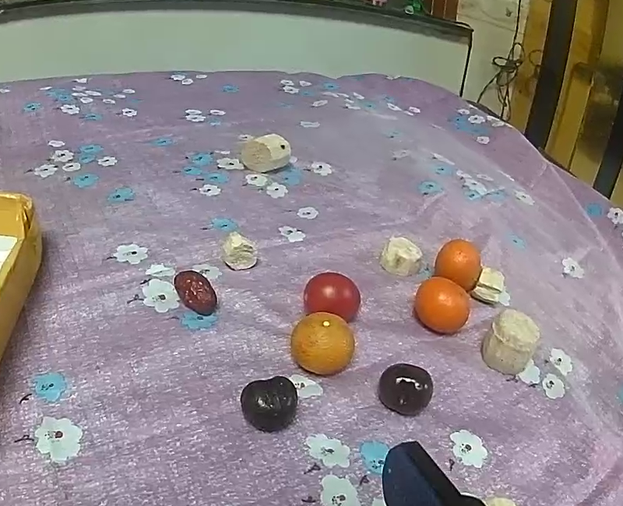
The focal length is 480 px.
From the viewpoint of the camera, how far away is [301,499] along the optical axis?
0.581 ft

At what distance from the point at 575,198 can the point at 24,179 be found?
1.857 feet

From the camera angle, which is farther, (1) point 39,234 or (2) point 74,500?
(1) point 39,234

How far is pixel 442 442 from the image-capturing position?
21.4 centimetres

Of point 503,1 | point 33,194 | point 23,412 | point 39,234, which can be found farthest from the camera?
point 503,1

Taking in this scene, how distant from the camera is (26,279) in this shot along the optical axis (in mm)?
236

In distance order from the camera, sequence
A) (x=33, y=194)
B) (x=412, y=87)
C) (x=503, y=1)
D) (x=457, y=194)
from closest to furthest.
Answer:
(x=33, y=194), (x=457, y=194), (x=412, y=87), (x=503, y=1)

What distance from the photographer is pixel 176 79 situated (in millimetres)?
654

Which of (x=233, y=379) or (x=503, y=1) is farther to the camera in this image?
(x=503, y=1)

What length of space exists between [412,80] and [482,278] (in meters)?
0.55

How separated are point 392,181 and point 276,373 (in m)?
0.26

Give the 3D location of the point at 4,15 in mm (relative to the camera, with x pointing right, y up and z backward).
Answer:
(-793, 705, -1023)

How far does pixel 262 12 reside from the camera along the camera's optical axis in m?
1.24

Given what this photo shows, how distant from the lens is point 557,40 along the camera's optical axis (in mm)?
1288

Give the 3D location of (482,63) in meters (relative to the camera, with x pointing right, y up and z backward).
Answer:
(0.598, 0.624, -1.449)

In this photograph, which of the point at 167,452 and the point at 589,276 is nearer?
the point at 167,452

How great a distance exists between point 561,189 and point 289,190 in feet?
1.06

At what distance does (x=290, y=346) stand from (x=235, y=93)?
48.1cm

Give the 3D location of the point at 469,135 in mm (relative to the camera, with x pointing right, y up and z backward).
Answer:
(224, 161, -627)

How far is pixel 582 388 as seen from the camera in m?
0.26

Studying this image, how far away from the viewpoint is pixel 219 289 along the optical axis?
277 mm

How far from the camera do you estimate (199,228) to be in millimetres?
330
